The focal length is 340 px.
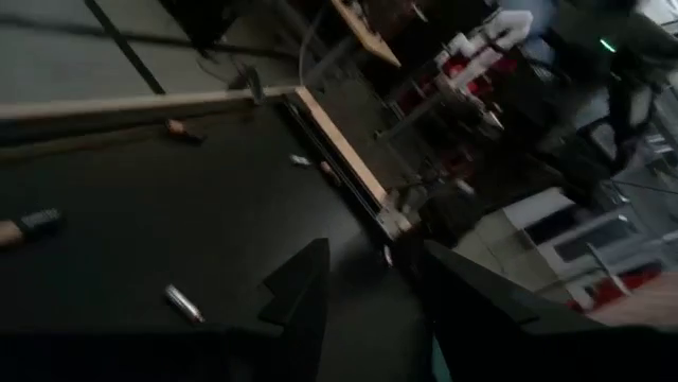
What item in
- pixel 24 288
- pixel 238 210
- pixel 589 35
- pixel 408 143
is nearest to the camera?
pixel 24 288

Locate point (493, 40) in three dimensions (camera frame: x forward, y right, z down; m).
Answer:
(2.222, 0.991, -0.998)

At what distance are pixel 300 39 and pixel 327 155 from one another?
3.15 metres

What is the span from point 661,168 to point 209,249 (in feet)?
17.73

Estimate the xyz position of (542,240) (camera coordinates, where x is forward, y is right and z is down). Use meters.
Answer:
(4.564, 2.702, 0.619)

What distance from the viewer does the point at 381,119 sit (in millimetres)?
3987

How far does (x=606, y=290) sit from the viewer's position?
1.56 metres

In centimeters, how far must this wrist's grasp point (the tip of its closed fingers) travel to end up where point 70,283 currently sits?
25.8

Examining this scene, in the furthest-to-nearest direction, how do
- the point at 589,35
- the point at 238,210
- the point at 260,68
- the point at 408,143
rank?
the point at 408,143, the point at 260,68, the point at 238,210, the point at 589,35

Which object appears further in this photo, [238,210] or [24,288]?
[238,210]

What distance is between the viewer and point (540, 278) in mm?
4358

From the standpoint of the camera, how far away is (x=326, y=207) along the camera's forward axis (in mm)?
581

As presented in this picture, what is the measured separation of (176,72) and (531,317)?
2.17 m

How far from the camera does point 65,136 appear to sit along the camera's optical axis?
30.6cm

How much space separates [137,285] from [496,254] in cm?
472.6

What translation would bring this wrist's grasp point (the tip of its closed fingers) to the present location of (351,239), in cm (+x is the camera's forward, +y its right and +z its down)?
(47.3, 0.7, 5.7)

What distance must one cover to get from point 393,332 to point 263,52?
9.318ft

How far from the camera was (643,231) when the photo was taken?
4160 mm

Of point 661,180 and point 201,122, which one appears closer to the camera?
point 201,122

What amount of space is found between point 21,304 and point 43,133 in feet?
0.48

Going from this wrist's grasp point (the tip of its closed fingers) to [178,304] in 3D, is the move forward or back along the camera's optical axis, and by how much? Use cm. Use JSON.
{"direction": "forward", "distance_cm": 18.6}

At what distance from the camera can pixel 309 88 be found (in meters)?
3.00

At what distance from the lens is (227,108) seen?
50.2cm

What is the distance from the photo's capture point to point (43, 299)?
235 mm

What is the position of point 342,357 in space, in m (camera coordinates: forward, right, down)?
(0.415, 0.002, 0.198)

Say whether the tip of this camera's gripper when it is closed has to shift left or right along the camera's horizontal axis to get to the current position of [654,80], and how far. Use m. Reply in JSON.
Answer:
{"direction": "right", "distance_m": 0.319}
